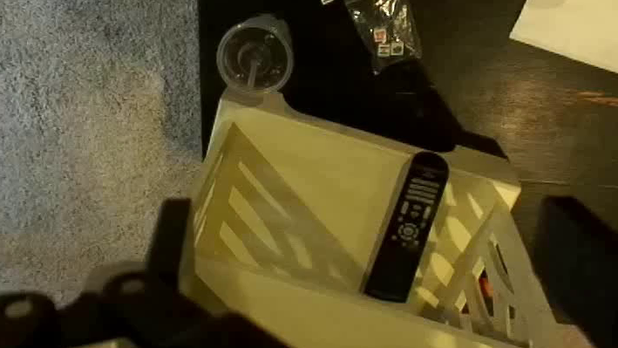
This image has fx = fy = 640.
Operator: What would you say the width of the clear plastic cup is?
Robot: approximately 91 mm
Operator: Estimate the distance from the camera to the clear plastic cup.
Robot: approximately 775 mm
